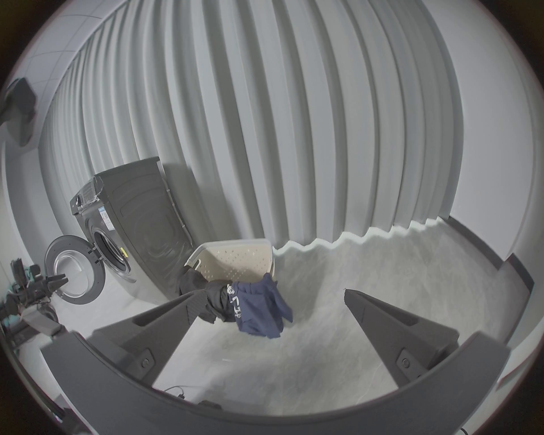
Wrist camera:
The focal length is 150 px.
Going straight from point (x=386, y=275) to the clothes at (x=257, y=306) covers 0.76 m.
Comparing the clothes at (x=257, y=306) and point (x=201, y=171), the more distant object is point (x=201, y=171).
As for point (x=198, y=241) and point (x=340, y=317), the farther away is point (x=198, y=241).
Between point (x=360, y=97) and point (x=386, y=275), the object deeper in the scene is point (x=386, y=275).
